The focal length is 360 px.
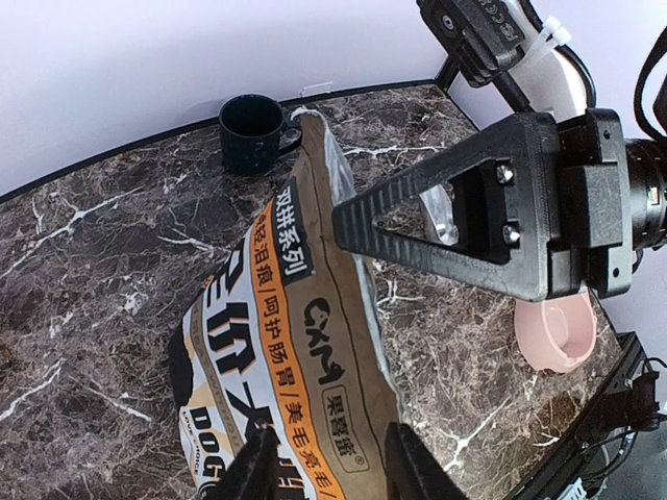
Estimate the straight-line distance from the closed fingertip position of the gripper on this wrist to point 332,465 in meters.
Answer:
0.060

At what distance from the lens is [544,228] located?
108mm

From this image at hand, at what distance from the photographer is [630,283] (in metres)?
0.093

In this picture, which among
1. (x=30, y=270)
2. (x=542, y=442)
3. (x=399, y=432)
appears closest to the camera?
(x=399, y=432)

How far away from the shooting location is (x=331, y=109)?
610 mm

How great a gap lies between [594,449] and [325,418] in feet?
1.854

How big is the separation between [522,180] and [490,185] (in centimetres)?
1.4

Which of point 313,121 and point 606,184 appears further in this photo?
point 313,121

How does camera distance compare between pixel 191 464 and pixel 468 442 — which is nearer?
pixel 191 464

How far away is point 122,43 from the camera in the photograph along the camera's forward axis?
1.188 ft

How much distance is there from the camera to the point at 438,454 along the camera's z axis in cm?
38.1

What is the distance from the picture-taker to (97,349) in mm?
355

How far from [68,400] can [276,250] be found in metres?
0.355

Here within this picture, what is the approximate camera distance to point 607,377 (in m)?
0.479

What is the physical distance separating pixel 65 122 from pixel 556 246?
0.577m

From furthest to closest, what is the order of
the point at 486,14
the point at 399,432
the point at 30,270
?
the point at 30,270, the point at 486,14, the point at 399,432

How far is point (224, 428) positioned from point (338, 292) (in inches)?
4.97

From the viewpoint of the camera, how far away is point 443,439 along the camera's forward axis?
392 mm

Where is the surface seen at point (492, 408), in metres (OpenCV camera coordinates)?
(0.230, 0.216, 0.421)

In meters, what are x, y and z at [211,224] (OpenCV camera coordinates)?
(-0.151, -0.036, 0.460)

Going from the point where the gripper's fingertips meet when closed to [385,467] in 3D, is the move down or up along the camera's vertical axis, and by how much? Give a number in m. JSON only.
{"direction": "down", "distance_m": 0.030}

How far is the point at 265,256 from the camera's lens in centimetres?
18.3

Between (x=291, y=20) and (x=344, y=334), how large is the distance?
51.2 cm

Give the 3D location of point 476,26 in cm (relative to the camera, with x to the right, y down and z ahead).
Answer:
(6.4, -9.5, 12.2)

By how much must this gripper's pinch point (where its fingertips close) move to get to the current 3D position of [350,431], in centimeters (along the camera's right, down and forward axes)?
(0.8, 1.9, 4.0)

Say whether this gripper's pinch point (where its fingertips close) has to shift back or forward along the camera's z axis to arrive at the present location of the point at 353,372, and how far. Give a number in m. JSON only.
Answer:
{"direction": "forward", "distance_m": 0.045}

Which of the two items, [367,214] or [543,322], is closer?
[367,214]
